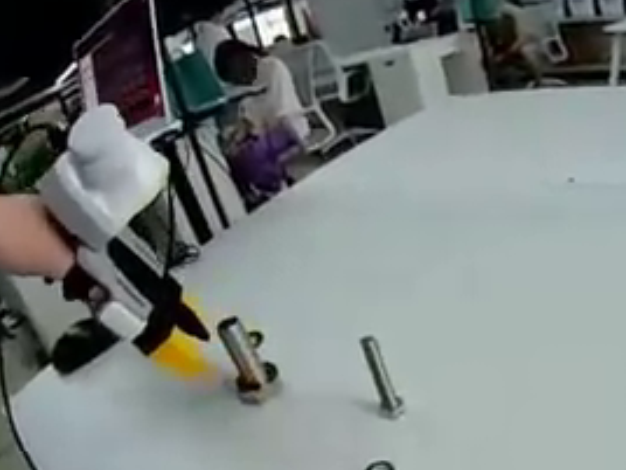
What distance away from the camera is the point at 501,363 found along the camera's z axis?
0.309 metres

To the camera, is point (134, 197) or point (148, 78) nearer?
point (134, 197)

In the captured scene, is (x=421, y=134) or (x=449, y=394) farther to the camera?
(x=421, y=134)

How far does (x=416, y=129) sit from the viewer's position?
0.982m

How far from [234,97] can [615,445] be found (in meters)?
2.071

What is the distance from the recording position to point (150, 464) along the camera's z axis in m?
0.335

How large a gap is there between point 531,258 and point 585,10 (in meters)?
5.164

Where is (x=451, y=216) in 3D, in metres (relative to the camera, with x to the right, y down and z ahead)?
(0.157, -0.023, 0.548)

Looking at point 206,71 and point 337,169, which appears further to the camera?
point 206,71

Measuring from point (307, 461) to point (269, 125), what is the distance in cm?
250.2

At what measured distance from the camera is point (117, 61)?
0.800 m

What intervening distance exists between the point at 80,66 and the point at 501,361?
3.264ft

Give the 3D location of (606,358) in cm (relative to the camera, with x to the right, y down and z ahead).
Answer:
(19.0, 7.8, 27.4)

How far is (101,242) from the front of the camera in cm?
30.9

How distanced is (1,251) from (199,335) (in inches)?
7.07

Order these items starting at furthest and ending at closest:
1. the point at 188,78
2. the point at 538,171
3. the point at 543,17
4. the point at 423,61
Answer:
1. the point at 543,17
2. the point at 423,61
3. the point at 188,78
4. the point at 538,171

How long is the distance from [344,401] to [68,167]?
24.6 cm

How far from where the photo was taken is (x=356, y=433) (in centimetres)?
29.9

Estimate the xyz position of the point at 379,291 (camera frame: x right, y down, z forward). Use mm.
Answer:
(62, 52, 452)

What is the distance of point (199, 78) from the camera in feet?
6.462

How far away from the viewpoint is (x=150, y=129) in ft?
2.508

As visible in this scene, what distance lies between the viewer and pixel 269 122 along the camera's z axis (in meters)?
2.675

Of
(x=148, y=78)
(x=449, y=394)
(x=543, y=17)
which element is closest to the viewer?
(x=449, y=394)
